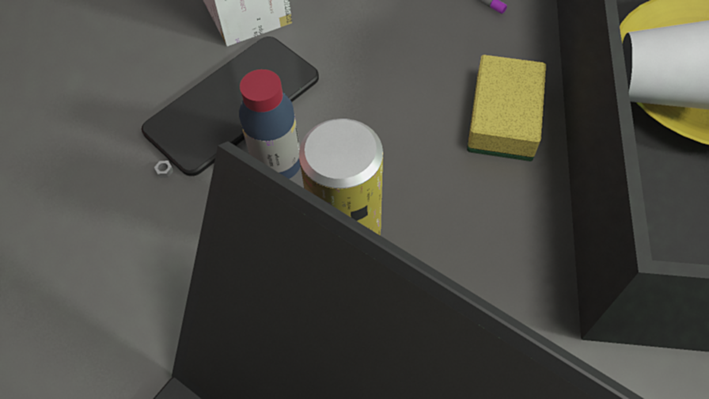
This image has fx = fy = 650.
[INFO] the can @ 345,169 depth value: 40.1 cm
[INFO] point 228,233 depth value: 37.9 cm
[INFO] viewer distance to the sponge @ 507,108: 55.1 cm
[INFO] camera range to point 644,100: 53.4 cm
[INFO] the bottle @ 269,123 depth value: 49.1 cm
